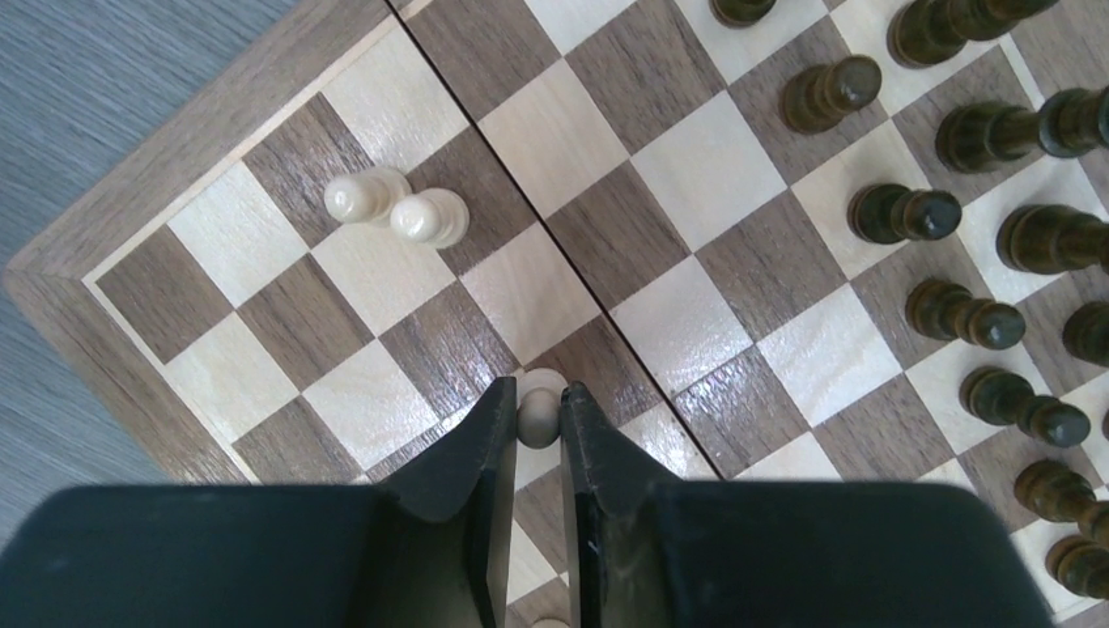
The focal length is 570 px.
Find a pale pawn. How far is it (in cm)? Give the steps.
Position in the image: (364, 192)
Edge pixels: (368, 170), (368, 221)
Apparent size = 221 − 170 = 51 px
Physical size ≈ 1.2 cm
Depth = focal length × physical size ÷ apparent size = 570 × 1.2 ÷ 51 = 13.4 cm
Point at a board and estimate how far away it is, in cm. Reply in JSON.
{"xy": [287, 343], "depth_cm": 16.5}
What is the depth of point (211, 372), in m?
0.168
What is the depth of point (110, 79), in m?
0.177
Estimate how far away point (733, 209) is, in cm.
15.0
